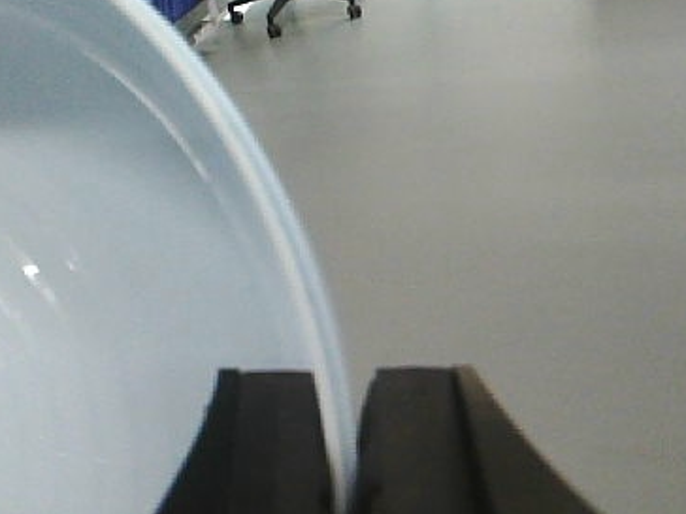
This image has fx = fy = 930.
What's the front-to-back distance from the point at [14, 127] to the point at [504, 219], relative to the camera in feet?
6.4
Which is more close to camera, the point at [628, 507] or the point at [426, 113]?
point at [628, 507]
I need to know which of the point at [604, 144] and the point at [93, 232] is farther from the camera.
point at [604, 144]
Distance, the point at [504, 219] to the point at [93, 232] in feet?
6.6
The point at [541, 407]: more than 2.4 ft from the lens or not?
Yes
